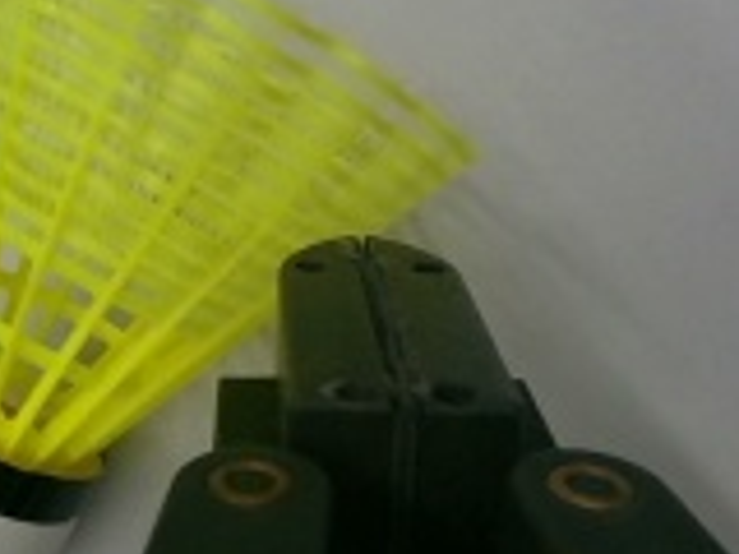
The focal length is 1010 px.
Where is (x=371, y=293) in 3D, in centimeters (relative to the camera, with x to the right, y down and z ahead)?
(0.0, 0.1, 9.6)

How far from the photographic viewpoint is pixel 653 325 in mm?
135

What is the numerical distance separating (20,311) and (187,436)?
0.097 ft

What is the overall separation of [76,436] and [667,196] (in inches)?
3.32

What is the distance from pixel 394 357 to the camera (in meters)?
0.085

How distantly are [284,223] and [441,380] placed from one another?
0.043 m

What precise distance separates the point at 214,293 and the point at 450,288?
0.027 m

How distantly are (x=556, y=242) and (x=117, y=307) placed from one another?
0.062 m

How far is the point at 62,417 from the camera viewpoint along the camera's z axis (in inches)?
4.21

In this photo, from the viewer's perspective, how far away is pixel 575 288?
137 mm

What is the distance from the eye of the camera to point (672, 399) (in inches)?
5.19

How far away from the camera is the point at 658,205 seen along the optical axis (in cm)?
14.0

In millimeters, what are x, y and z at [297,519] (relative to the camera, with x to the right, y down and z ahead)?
(-5, 16, 67)

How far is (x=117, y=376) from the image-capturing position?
10.1cm

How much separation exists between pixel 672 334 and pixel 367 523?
2.74 inches

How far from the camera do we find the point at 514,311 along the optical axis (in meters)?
0.137

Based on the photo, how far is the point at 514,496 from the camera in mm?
72

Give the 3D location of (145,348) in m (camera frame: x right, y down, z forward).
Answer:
(-0.023, 0.007, 0.102)
